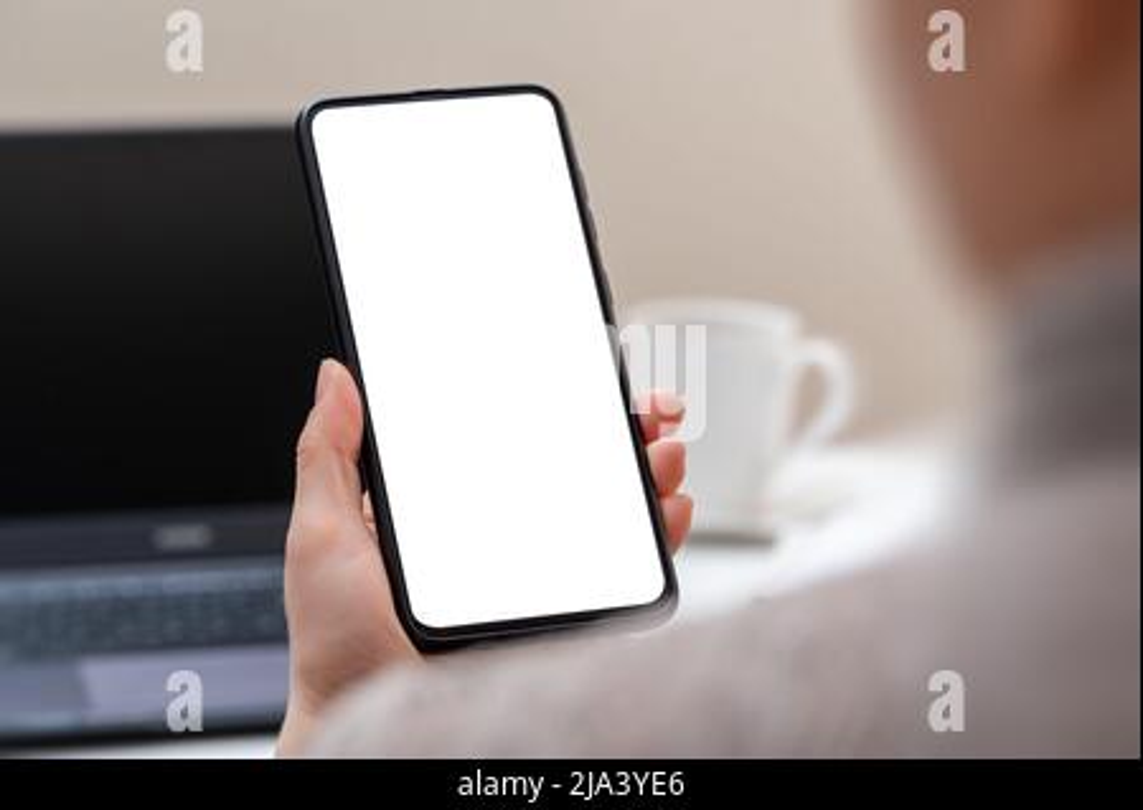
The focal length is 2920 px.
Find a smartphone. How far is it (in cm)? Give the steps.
Location: (486, 366)
Opposite edges: (415, 97), (552, 625)
Span in pixels = √((552 - 415)² + (625 - 97)²) = 545 px
Actual span ≈ 16.0 cm
Depth = focal length · actual span / span in pixels = 2920 · 16.0 / 545 = 85.7 cm
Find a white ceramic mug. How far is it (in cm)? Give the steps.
Location: (737, 394)
Opposite edges: (699, 298), (763, 524)
Span in pixels = √((763 - 699)² + (524 - 298)²) = 235 px
Actual span ≈ 9.4 cm
Depth = focal length · actual span / span in pixels = 2920 · 9.4 / 235 = 116.8 cm
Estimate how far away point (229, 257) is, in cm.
113.9
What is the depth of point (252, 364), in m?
1.132
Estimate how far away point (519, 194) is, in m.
0.872
